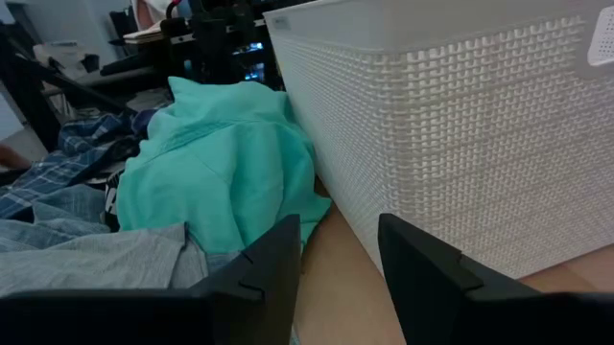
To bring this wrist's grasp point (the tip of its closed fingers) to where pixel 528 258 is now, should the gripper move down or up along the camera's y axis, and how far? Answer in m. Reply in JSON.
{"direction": "down", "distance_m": 0.045}

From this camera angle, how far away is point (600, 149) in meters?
0.196

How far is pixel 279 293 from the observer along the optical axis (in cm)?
7.1

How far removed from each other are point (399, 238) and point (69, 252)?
26.8cm

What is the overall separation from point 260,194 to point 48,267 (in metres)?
0.172

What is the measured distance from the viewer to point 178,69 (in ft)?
3.248

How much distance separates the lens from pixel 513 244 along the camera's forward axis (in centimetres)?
22.1

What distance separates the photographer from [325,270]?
0.294 metres

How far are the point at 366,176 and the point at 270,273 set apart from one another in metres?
0.158

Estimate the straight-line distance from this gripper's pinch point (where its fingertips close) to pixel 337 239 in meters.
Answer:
0.225

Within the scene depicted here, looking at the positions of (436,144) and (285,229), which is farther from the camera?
(436,144)

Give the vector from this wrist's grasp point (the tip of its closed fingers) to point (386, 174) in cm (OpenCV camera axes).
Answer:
(3.3, -1.8, 6.5)

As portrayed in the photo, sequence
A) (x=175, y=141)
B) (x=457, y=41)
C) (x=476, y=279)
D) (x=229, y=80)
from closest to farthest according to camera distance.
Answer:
(x=476, y=279), (x=457, y=41), (x=175, y=141), (x=229, y=80)

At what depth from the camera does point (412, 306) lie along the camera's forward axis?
0.078 meters

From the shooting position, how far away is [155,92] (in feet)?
3.380

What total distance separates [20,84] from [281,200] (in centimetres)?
62.8

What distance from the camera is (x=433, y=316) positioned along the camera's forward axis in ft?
0.223

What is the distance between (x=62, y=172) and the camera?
0.398m

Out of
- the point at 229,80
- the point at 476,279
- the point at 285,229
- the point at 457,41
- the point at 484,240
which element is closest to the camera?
the point at 476,279

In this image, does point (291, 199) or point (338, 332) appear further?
point (291, 199)

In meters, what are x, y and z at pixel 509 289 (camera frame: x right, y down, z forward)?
(0.038, 0.022, 0.058)

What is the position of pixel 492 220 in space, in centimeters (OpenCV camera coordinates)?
(12.0, 3.0, 20.1)

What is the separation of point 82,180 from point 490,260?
452 millimetres

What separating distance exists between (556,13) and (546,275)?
0.201 metres

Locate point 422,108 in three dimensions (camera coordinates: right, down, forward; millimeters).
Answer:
(55, -32, 148)

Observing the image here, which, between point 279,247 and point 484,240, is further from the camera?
point 484,240

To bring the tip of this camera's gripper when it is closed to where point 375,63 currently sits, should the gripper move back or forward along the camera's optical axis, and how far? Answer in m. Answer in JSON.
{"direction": "forward", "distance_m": 0.034}
